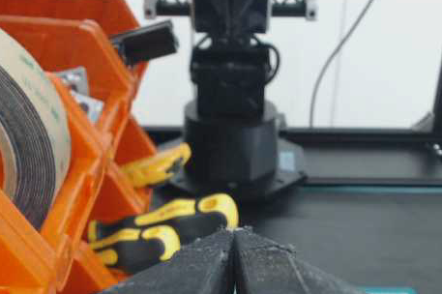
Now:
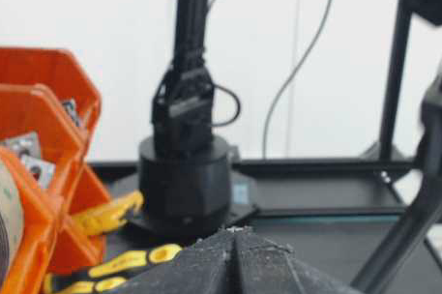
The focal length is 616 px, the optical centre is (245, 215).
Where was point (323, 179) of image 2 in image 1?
[372, 148]
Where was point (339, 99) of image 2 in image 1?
[386, 75]
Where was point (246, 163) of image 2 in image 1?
[292, 132]
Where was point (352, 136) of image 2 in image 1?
[397, 115]
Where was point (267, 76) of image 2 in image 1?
[312, 48]
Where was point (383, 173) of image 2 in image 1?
[436, 145]
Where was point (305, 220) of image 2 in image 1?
[353, 187]
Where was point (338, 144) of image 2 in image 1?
[381, 122]
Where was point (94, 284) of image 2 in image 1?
[140, 232]
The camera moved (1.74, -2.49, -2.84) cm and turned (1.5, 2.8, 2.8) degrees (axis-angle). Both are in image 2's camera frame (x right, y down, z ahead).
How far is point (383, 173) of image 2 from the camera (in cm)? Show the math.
Match in image 1: (436, 145)
Lens distortion: small
Corrected for the turn = (436, 145) rotated by (-1.5, -2.8, -2.8) degrees = (400, 154)
Disparity in y = 154 − 173 = -19 px
Pixels from centre = 154 − 215 = -61 px
Depth = (focal length × move down − pixels from centre × move ahead) / disparity = (616 × (-2.49) − (-61) × (-2.84)) / (-19) = (-1533.84 − 173.24) / (-19) = -1707.08 / (-19) = 89.8 cm
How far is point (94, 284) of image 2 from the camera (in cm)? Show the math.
Match in image 1: (140, 232)
Lens distortion: small
Corrected for the turn = (140, 232) rotated by (-1.5, -2.8, -2.8) degrees = (110, 254)
Disparity in y = 254 − 284 = -30 px
Pixels from centre = 254 − 215 = 39 px
Depth = (focal length × move down − pixels from centre × move ahead) / disparity = (616 × (-2.49) − 39 × (-2.84)) / (-30) = (-1533.84 − (-110.76)) / (-30) = -1423.08 / (-30) = 47.4 cm
